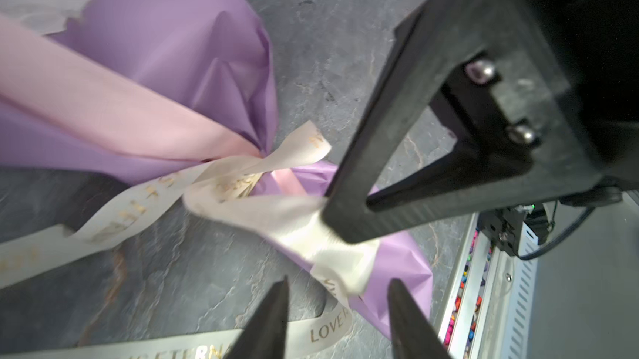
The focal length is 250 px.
(1) to reach the cream printed ribbon at (154, 355) the gripper should move how much each direction in its frame
A) 124 mm right, 108 mm down, 37 mm forward
B) 124 mm left, 108 mm up, 37 mm forward
C) 124 mm left, 108 mm down, 37 mm forward
D) 124 mm right, 108 mm up, 37 mm forward
Solution: C)
